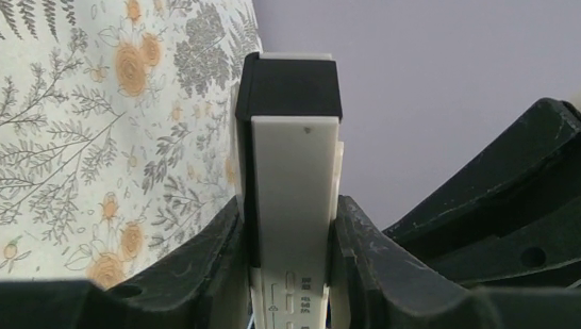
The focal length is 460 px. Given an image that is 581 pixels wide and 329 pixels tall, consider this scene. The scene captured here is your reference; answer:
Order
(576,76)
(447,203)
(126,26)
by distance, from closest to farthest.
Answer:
(447,203)
(126,26)
(576,76)

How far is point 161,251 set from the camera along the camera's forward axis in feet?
1.363

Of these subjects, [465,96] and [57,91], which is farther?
[465,96]

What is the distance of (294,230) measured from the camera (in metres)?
0.116

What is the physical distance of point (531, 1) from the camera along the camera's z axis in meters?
0.652

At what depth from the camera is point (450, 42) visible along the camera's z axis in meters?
0.702

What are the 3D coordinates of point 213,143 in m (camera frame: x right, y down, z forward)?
(-0.089, -0.025, 0.536)

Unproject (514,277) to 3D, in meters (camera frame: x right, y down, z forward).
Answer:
(0.081, 0.041, 0.163)

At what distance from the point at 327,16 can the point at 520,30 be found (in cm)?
29.6

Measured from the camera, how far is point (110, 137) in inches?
14.08

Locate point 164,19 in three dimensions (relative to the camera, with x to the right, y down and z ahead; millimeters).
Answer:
(-124, -143, 447)

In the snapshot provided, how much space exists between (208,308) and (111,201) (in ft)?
1.039

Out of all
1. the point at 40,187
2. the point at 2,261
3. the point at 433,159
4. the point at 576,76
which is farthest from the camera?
the point at 433,159

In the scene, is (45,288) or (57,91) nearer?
(45,288)

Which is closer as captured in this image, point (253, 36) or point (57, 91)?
point (57, 91)

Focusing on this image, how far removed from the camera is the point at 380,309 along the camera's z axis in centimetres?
6.4

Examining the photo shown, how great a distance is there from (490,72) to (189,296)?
2.435ft

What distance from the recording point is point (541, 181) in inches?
7.10

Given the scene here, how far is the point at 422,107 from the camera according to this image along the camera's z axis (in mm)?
760

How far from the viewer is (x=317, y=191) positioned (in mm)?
106

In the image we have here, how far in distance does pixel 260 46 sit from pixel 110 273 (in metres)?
0.479

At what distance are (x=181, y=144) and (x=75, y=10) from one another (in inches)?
6.72

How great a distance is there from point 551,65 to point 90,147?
66.6 centimetres
